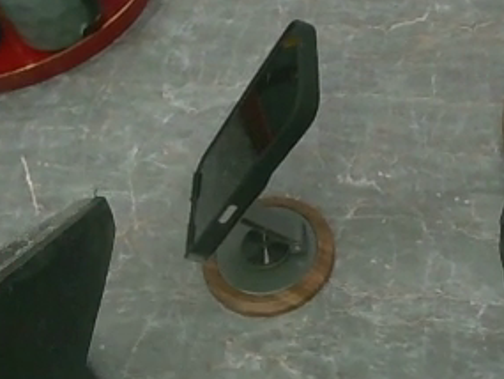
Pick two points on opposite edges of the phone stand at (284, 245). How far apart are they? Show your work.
Actual span ≈ 9.2 cm
Edges: (236, 310), (314, 207)
Apparent span = √((314 - 236)² + (310 - 207)²) = 129 px
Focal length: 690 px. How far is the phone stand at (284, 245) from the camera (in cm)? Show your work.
Depth = focal length × actual span / apparent span = 690 × 9.2 / 129 = 49.2 cm
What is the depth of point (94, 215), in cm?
14.0
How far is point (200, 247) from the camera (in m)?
0.417
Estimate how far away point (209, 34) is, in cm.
66.0
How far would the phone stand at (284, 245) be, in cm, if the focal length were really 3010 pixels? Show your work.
Depth = focal length × actual span / apparent span = 3010 × 9.2 / 129 = 214.7 cm
